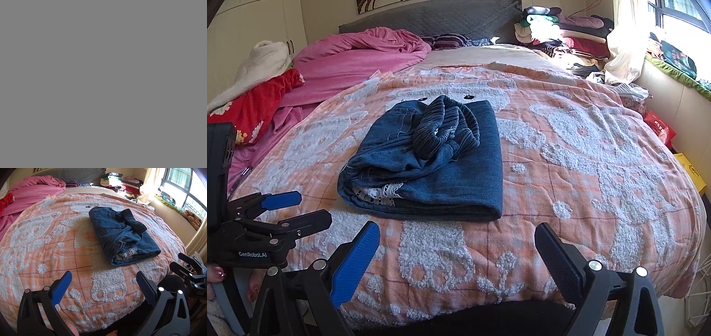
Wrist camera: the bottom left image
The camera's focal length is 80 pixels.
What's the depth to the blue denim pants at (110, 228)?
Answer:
16.8 cm
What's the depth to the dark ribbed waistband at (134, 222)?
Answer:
19.1 cm
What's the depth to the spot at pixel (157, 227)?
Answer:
35.1 cm
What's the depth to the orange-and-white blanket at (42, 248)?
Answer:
15.8 cm
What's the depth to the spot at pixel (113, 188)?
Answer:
128.8 cm
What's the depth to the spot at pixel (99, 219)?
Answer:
19.0 cm
